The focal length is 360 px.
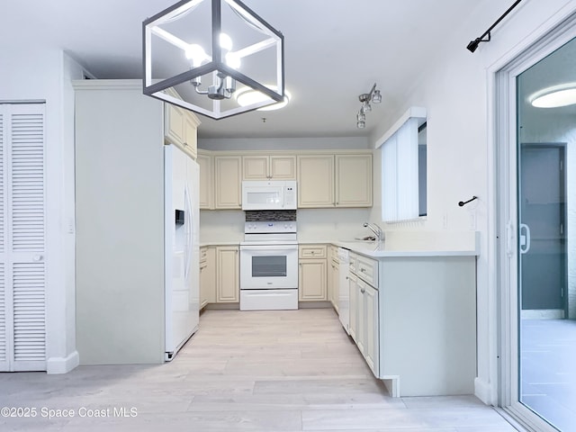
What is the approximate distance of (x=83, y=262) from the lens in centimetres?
274

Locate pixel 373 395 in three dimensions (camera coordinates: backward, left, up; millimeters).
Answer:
(-2205, -524, -1107)

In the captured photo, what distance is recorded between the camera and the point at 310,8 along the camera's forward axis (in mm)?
2135

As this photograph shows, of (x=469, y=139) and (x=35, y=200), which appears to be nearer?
(x=469, y=139)

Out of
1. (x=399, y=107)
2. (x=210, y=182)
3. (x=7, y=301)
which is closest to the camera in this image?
(x=7, y=301)

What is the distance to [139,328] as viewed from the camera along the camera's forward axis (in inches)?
108

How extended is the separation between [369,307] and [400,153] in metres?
1.77

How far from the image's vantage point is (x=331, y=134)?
5.08 metres

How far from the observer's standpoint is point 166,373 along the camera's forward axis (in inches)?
102

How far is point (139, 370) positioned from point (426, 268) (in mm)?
2149

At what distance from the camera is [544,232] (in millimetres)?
1805

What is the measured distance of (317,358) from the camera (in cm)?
285

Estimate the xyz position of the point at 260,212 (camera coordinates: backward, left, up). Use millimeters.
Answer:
(-5172, 397, 46)

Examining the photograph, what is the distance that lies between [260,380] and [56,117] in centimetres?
241

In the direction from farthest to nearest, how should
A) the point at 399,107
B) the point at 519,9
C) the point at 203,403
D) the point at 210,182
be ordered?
the point at 210,182
the point at 399,107
the point at 203,403
the point at 519,9

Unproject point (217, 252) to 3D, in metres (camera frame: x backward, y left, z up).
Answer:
(-4.69, 0.93, -0.48)

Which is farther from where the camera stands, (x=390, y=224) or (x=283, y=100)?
(x=390, y=224)

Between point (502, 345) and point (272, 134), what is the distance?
3.86 meters

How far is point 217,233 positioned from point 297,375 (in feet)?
9.99

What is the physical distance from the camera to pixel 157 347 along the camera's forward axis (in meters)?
2.76

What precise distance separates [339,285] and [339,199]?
5.13 ft

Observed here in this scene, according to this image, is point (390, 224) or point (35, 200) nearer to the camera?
point (35, 200)

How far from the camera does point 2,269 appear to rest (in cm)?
264
